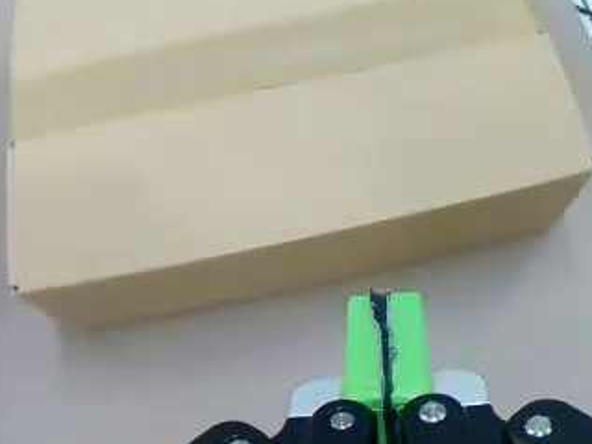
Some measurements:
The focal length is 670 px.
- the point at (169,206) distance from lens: 378 mm.
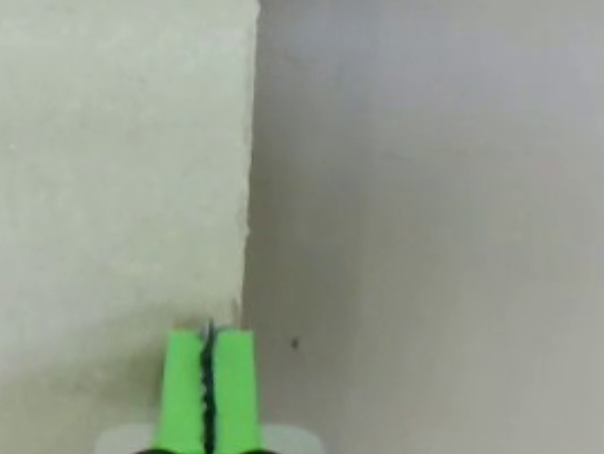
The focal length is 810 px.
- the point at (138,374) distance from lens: 138 mm.
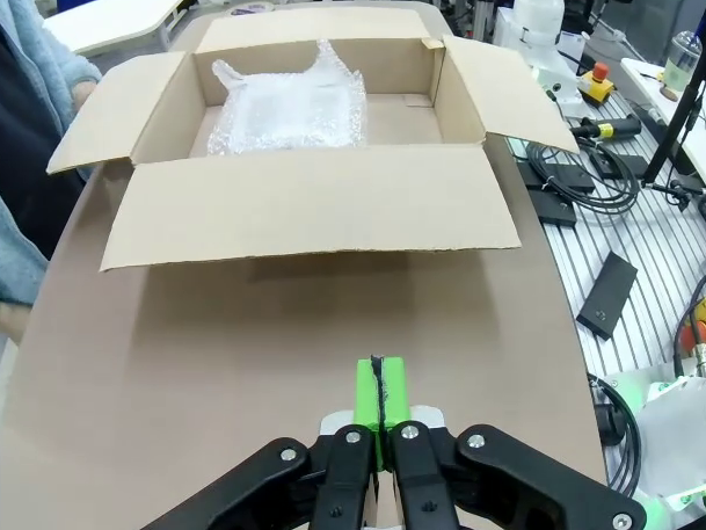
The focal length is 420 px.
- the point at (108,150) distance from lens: 378 mm.
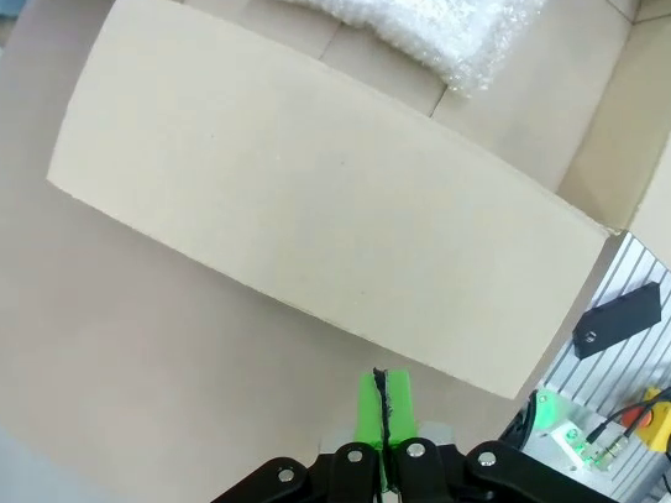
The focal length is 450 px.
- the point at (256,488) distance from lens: 93 mm.
